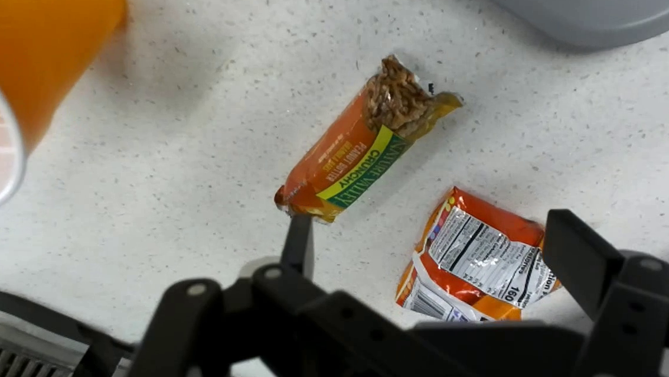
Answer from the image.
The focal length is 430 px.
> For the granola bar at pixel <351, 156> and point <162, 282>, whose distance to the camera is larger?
point <162, 282>
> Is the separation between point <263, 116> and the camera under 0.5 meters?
yes
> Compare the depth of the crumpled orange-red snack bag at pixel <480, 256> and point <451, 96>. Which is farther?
the crumpled orange-red snack bag at pixel <480, 256>
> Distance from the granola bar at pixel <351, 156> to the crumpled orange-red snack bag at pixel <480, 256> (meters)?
approx. 0.118 meters
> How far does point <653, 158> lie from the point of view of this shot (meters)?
approx. 0.268 meters
